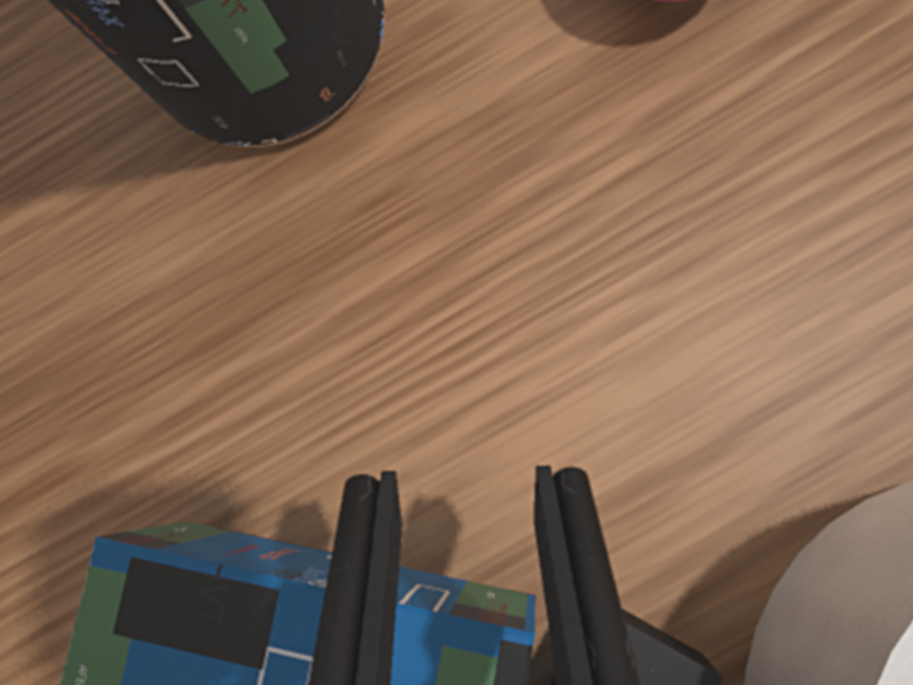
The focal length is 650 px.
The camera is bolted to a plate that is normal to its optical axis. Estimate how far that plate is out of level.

~12 degrees

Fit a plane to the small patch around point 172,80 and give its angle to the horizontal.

~90 degrees

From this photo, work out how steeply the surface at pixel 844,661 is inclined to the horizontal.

~90 degrees

